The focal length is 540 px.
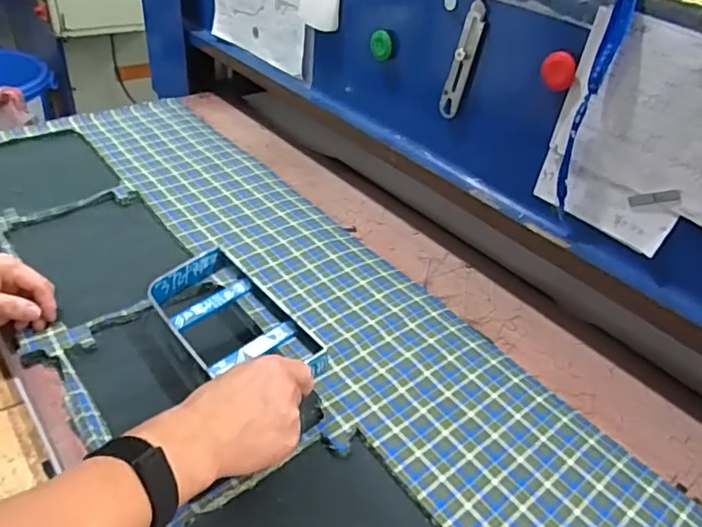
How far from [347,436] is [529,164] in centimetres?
38.8

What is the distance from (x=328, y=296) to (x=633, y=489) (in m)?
0.386

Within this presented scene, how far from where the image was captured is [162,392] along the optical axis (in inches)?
22.28

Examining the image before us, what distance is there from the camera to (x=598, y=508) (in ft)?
1.627

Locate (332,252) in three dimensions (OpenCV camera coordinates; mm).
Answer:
(-25, -15, 759)

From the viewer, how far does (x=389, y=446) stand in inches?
20.76

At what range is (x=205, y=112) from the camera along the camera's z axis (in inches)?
43.60

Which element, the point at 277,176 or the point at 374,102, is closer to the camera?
the point at 374,102

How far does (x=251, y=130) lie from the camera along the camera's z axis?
3.489ft

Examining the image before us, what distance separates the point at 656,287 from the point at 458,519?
0.326 m

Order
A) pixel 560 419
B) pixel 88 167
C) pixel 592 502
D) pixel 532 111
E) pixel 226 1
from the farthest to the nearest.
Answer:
pixel 226 1 > pixel 88 167 > pixel 532 111 > pixel 560 419 > pixel 592 502

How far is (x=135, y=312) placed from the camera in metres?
0.641

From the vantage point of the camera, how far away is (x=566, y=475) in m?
0.519

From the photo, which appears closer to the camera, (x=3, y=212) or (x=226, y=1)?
(x=3, y=212)

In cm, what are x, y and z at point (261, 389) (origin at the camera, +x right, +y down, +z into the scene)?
(-7.4, 10.4, 44.5)

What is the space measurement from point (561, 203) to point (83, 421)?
1.845 feet

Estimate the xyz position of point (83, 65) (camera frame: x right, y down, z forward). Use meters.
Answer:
(-1.073, -0.795, 2.165)

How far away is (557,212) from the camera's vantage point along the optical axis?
25.16 inches

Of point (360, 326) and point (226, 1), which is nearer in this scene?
point (360, 326)

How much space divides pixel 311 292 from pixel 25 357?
325mm

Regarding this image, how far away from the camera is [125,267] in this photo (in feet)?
2.378

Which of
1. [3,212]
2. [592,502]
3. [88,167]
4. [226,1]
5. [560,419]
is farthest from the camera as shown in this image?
[226,1]

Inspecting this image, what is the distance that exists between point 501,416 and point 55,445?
44.8cm
